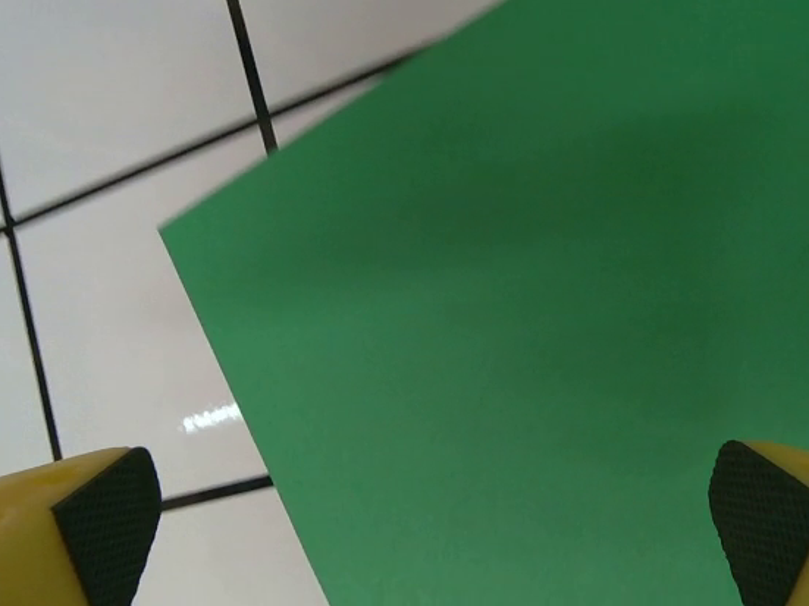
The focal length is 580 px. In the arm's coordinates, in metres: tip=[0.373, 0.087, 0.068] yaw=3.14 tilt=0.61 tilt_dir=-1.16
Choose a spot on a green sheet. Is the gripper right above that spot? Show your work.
Green sheet: at (583, 254)
Where the gripper would land: (493, 415)
Error right in the picture ≈ 0.024 m
Error up in the picture ≈ 0.040 m
Picture right, in the arm's axes = (cos(yaw), sin(yaw)) = (cos(3.14), sin(3.14)) = (-1.000, 0.002)
Picture up, in the arm's axes = (-sin(yaw), cos(yaw)) = (-0.002, -1.000)
Move = error right × picture right + error up × picture up = 0.024 × (-1.000, 0.002) + 0.040 × (-0.002, -1.000) = (-0.024, -0.040) m
Target = tip + move = (0.373, 0.087) + (-0.024, -0.040) = (0.349, 0.047) m
Distance to move = √((-0.024)² + (-0.040)²) = 0.047 m
Lined up (within 0.02 m)? 0.047 ≥ 0.02, so no
